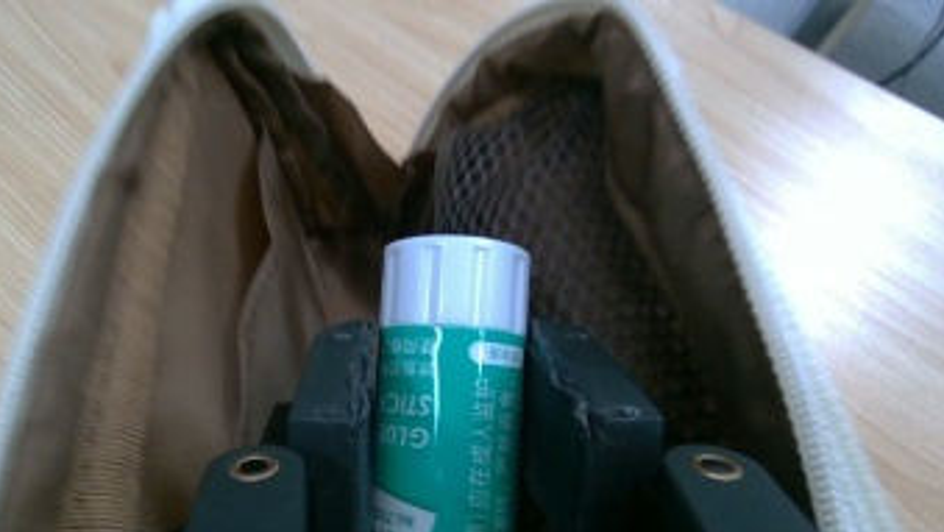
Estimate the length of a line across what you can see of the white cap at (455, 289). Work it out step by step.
Physical span ≈ 1.3 cm
Endpoints: (453, 323), (459, 234)
Apparent span = √((459 − 453)² + (323 − 234)²) = 89 px
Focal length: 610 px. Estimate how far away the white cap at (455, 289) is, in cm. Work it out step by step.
Depth = focal length × physical span ÷ apparent span = 610 × 1.3 ÷ 89 = 8.9 cm
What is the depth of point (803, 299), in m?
0.219
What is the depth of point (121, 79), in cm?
24.0
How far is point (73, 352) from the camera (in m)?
0.071
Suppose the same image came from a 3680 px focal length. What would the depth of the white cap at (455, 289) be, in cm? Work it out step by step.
Depth = focal length × physical span ÷ apparent span = 3680 × 1.3 ÷ 89 = 53.8 cm
